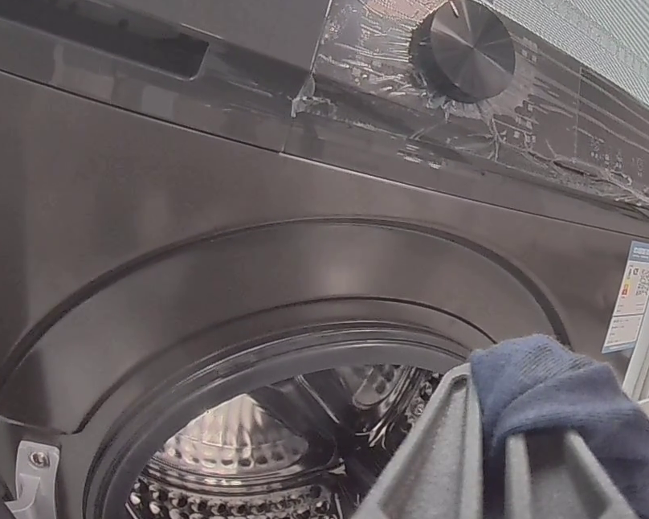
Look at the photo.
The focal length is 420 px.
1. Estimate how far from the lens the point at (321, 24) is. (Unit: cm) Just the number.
17.9
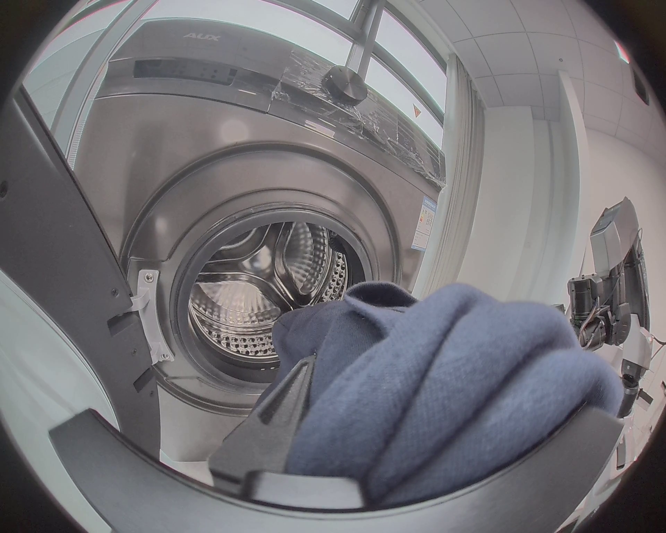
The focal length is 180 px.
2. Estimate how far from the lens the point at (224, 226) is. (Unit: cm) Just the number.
17.2
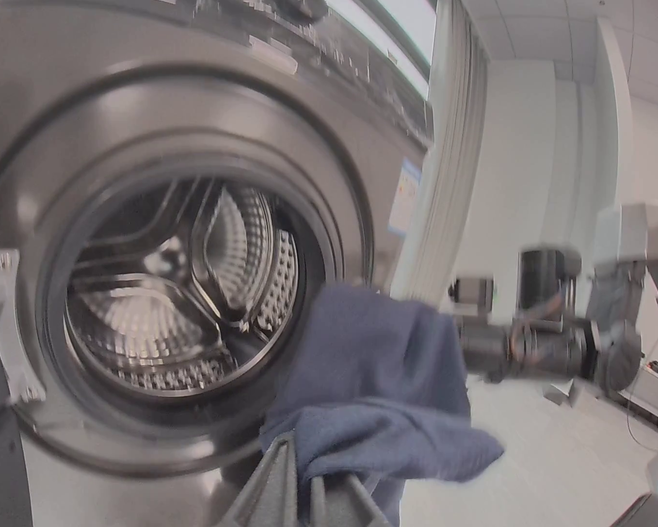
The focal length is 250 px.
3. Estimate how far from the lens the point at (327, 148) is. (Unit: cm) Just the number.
26.4
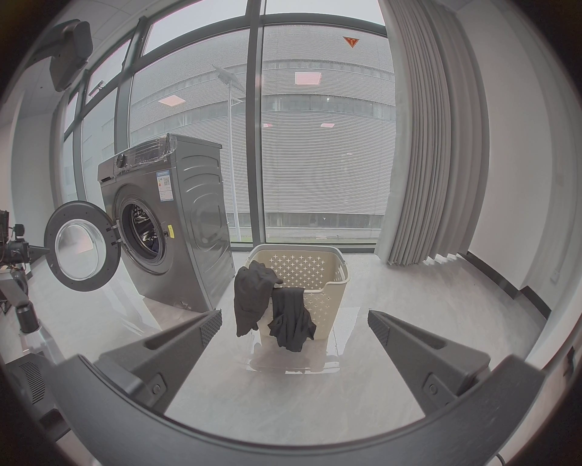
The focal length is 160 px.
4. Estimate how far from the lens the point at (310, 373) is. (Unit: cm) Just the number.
47.2
